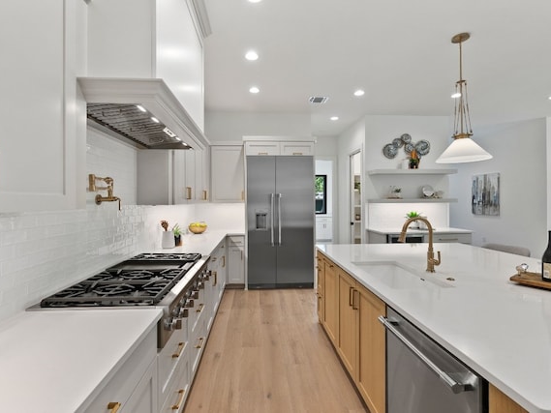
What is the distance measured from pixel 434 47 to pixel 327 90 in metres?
1.46

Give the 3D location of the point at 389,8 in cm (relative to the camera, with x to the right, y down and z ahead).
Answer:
(92, -160, 251)

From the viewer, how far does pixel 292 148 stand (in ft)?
15.6

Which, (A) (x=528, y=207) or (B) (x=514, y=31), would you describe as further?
(A) (x=528, y=207)

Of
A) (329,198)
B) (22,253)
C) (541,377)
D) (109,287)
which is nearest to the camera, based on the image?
(541,377)

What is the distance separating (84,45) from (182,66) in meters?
0.73

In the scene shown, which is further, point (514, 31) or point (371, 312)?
point (514, 31)

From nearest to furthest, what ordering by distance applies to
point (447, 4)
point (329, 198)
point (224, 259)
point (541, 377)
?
point (541, 377)
point (447, 4)
point (224, 259)
point (329, 198)

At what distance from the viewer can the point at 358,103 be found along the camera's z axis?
4.94m

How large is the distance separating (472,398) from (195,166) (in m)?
3.56

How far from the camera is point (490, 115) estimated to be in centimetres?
565

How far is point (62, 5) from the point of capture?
109 cm

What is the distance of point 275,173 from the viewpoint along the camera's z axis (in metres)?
4.74

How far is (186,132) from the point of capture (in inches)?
81.8

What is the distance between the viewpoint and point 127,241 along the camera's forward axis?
8.08ft

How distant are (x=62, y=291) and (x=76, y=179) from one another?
0.69 meters

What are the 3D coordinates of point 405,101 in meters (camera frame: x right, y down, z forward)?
(2.00, -1.63, 4.82)

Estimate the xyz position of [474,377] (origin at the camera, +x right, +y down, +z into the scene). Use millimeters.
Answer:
(601, 517, 946)

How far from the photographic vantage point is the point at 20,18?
2.89ft

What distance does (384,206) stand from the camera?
5683 mm

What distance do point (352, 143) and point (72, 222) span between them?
17.6 feet

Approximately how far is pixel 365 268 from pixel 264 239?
2468 millimetres

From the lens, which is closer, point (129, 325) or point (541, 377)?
point (541, 377)
